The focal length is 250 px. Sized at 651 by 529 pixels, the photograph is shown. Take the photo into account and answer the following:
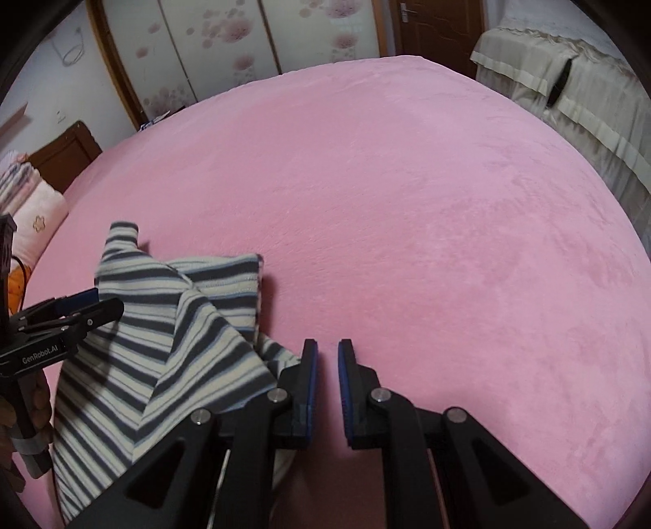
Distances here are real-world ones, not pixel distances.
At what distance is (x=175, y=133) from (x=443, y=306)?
33.17 inches

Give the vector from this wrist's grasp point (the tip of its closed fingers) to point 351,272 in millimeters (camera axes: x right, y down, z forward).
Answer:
(14, -41, 20)

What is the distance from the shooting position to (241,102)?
553 mm

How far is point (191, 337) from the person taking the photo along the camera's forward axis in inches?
4.68

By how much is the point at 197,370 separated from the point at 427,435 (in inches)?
4.27

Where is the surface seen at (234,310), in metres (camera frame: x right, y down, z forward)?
(-0.052, 0.017, 0.134)

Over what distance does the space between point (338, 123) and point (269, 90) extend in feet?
1.68

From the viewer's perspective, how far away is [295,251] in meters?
0.17

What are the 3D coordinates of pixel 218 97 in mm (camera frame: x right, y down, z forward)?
(-475, -804, 793)

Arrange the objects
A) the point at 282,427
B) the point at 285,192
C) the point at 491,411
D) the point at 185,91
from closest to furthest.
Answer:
the point at 282,427 → the point at 491,411 → the point at 285,192 → the point at 185,91

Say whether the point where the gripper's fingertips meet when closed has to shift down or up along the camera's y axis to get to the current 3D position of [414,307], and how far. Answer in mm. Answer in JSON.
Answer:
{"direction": "up", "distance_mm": 22}

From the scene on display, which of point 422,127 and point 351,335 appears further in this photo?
point 422,127

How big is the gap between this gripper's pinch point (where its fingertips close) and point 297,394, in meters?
0.05

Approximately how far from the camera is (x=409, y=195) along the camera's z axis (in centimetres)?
17.7

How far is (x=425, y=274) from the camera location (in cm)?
13.8

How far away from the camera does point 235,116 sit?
0.46 meters

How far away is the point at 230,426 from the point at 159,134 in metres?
1.10

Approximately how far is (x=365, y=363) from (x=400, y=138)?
23.7cm

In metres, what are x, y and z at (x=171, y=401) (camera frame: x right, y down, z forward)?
(-0.084, 0.065, 0.103)

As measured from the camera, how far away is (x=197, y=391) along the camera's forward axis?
103 mm

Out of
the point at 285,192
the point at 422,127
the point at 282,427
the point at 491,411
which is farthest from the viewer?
the point at 422,127

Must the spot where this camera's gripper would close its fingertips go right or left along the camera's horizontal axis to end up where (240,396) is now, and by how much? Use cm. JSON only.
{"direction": "left", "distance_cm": 4.0}

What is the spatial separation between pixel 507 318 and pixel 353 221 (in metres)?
0.12

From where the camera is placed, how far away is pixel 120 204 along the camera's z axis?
34.2cm

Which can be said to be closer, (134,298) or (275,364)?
(275,364)

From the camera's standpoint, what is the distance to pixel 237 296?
13.7cm

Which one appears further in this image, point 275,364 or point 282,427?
point 275,364
